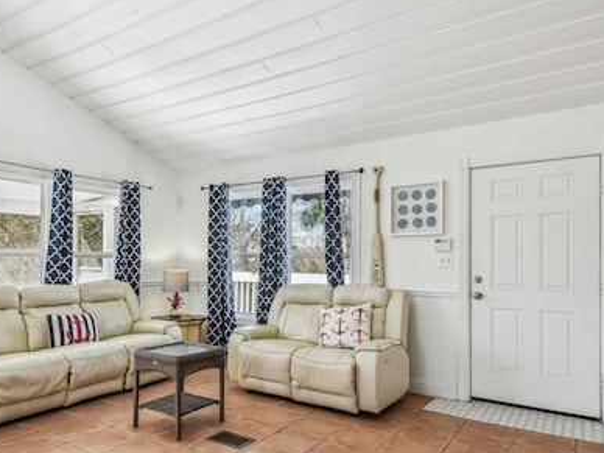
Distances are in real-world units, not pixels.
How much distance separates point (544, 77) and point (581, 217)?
1049mm

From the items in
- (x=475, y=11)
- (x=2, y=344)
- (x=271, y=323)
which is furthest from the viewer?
(x=271, y=323)

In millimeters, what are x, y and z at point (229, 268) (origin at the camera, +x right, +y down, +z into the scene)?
(-828, 487, 5263)

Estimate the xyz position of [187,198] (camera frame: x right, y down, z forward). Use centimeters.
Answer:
(-142, -33, 577)

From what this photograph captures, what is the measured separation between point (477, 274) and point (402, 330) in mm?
764

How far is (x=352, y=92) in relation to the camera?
3.83m

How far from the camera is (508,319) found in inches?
149

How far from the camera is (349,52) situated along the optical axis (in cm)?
338

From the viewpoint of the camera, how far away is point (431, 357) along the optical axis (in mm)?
4043

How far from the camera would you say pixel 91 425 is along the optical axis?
313 cm

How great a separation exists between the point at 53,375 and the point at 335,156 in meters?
3.14

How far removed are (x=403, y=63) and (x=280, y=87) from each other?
1006 mm

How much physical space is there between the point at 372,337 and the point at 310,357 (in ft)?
2.14

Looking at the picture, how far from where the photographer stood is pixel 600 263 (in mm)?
3475

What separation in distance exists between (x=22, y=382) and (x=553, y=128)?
168 inches

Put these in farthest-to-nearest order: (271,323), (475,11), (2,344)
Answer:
(271,323) → (2,344) → (475,11)

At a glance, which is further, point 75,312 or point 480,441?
point 75,312

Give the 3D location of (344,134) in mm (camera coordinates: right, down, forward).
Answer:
(384, -832, 4459)

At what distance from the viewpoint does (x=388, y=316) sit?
400cm

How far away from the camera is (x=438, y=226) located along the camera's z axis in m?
4.07

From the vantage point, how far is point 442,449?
9.47ft

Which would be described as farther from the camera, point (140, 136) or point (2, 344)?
point (140, 136)

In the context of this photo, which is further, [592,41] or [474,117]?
[474,117]
